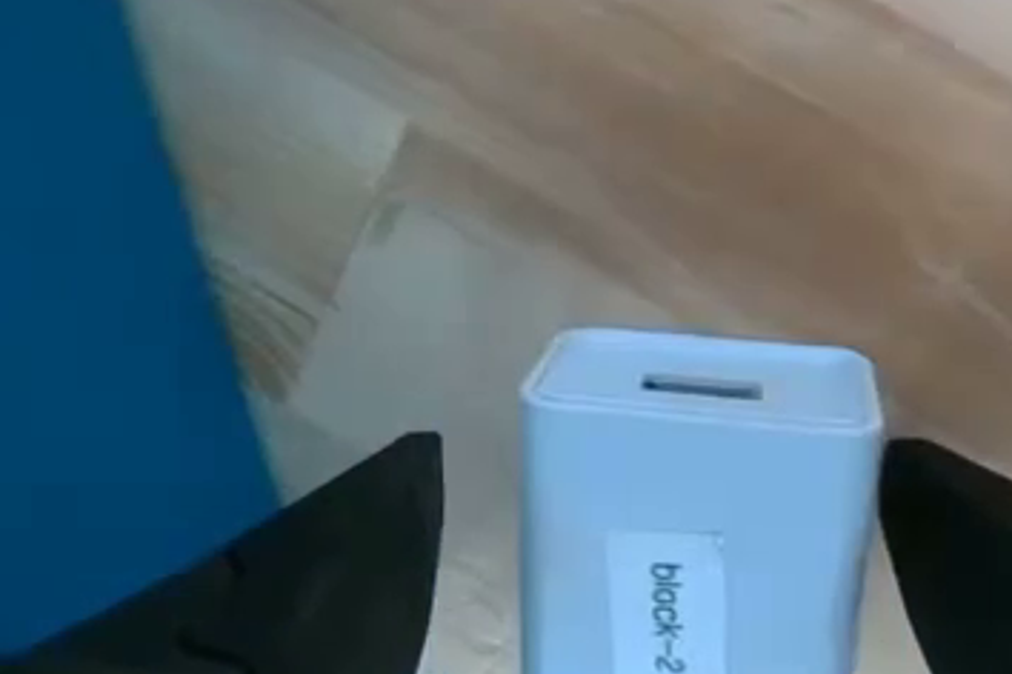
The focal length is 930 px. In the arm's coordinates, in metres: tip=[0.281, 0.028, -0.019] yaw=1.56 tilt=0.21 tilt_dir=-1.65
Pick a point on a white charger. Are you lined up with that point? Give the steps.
White charger: at (704, 438)
Spot straight below the gripper: (669, 474)
Gap right in the picture ≈ 0.006 m
Gap up in the picture ≈ 0.015 m
Picture right, in the arm's axes = (cos(yaw), sin(yaw)) = (cos(1.56), sin(1.56)) = (0.011, 1.000)
Picture up, in the arm's axes = (-sin(yaw), cos(yaw)) = (-1.000, 0.011)
Move = gap right × picture right + gap up × picture up = 0.006 × (0.011, 1.000) + 0.015 × (-1.000, 0.011) = (-0.015, 0.006) m
Goal = tip + move = (0.281, 0.028) + (-0.015, 0.006) = (0.266, 0.034) m
Length of the move = √((-0.015)² + 0.006²) = 0.016 m
Lined up (within 0.02 m)? 0.016 < 0.02, so yes
